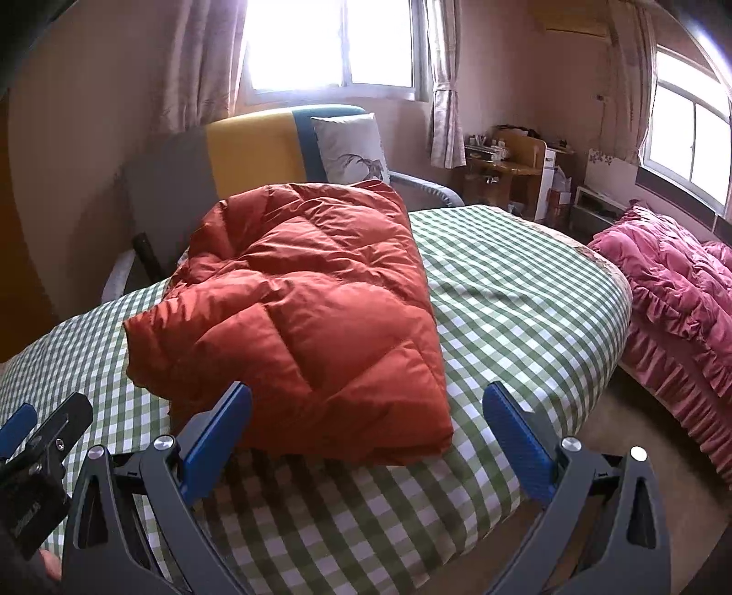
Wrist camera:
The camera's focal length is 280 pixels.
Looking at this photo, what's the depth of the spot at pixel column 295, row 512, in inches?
5.7 in.
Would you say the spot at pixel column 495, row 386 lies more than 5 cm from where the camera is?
Yes.
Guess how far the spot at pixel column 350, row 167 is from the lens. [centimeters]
102.2 cm.
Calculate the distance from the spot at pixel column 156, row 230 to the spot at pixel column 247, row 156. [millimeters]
446 mm.
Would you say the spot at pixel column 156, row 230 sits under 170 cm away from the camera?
Yes.
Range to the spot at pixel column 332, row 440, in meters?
0.131 m.
